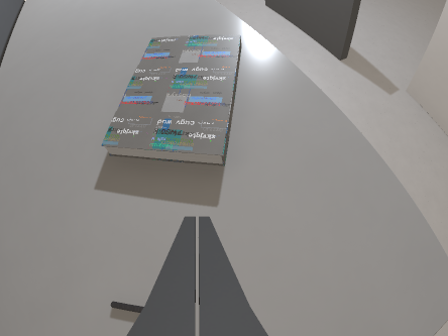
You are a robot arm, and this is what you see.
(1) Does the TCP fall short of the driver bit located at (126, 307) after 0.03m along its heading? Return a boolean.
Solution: true
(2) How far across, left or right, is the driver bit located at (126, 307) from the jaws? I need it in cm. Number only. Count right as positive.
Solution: -7.0
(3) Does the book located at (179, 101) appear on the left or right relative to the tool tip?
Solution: left
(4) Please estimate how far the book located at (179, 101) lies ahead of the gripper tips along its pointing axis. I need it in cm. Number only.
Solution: 25.5
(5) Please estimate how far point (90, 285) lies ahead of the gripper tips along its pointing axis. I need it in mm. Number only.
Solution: 98
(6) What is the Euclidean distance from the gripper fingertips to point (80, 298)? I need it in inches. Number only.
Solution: 9.4
